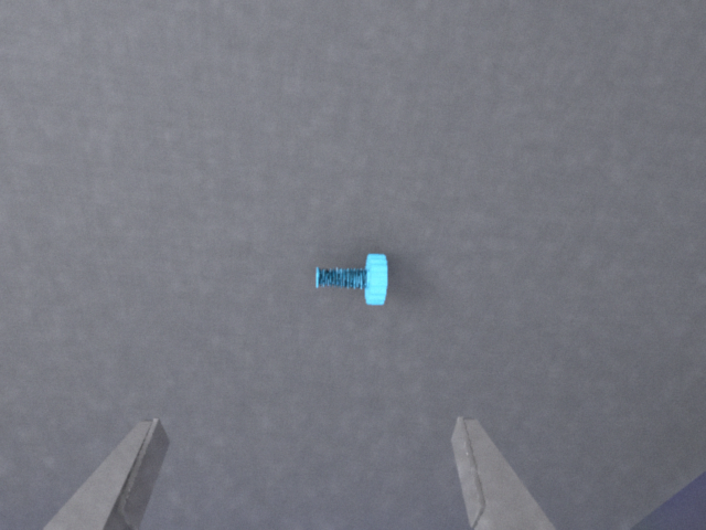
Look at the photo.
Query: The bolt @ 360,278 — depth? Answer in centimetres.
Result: About 22.9 centimetres
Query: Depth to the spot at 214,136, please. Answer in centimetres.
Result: About 19.5 centimetres
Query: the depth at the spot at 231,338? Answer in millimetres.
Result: About 275 millimetres
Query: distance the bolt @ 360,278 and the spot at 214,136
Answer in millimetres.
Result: About 104 millimetres
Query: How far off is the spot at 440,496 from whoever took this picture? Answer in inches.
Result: About 16.8 inches
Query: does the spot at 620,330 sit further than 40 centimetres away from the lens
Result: No
